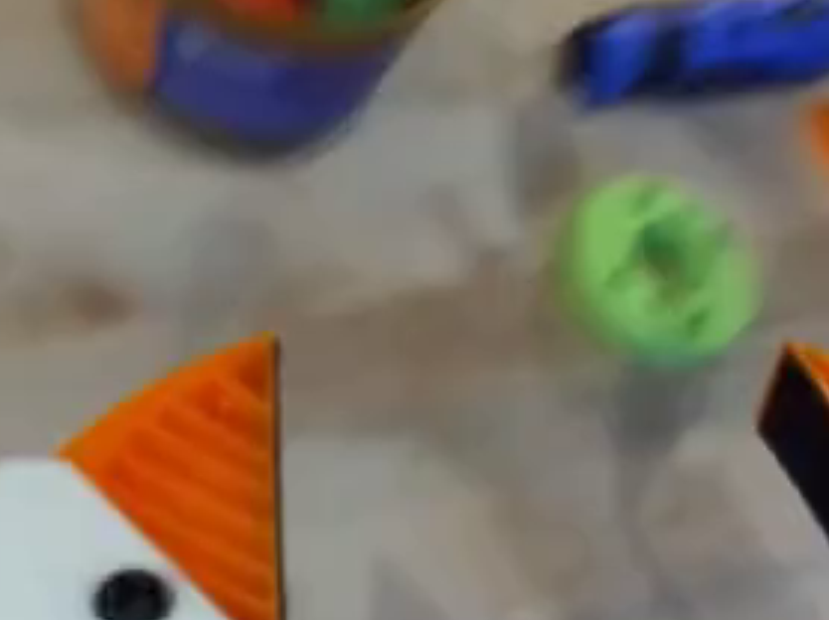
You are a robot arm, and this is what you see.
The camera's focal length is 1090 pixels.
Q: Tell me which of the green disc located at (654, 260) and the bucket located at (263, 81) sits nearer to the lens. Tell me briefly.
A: It's the bucket.
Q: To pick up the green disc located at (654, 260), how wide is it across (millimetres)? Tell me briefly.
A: roughly 90mm
